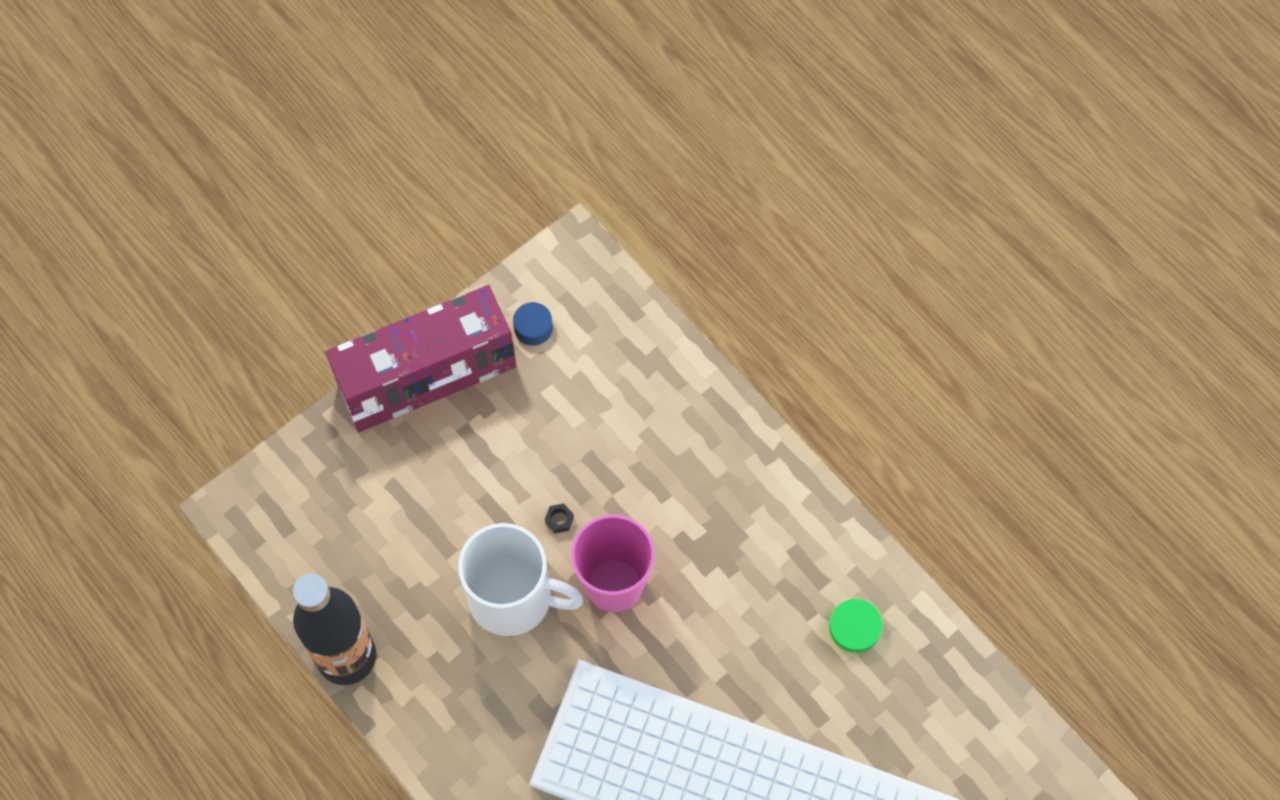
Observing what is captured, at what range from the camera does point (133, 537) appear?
2.786 meters

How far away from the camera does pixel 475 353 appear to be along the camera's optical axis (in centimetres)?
206.7

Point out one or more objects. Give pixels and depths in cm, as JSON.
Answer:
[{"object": "mug", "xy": [508, 579], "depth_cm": 205.8}, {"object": "bottle", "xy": [332, 631], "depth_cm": 187.7}]

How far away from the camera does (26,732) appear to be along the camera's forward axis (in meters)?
2.690

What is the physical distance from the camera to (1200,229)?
294.8 cm

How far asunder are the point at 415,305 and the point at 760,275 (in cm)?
48.8

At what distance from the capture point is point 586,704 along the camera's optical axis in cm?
199.8

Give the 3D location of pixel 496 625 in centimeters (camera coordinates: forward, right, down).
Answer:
(200.8, -13.9, 21.9)

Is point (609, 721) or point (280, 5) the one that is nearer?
point (609, 721)

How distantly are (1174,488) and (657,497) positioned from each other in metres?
1.004

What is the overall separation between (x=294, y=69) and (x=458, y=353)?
3.738 feet

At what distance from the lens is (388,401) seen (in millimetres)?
2080

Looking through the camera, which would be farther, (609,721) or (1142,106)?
(1142,106)

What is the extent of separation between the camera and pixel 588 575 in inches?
80.55

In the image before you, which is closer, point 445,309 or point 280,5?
point 445,309

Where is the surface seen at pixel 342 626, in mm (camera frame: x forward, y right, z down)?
(1883, -271, 206)

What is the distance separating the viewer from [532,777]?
197.7 cm

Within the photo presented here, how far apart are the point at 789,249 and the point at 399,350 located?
1.008m
